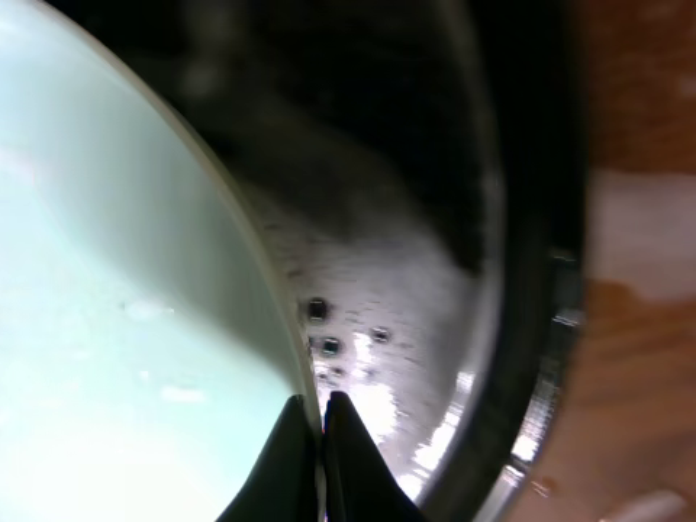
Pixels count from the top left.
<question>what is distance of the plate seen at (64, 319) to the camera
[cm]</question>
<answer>11 cm</answer>
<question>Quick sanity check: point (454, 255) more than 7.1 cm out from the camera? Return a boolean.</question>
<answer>true</answer>
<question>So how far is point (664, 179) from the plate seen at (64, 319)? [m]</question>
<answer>0.16 m</answer>
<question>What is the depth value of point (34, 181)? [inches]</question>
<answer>4 in</answer>
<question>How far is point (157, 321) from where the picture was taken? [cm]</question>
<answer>11 cm</answer>
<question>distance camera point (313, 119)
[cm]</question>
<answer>12 cm</answer>
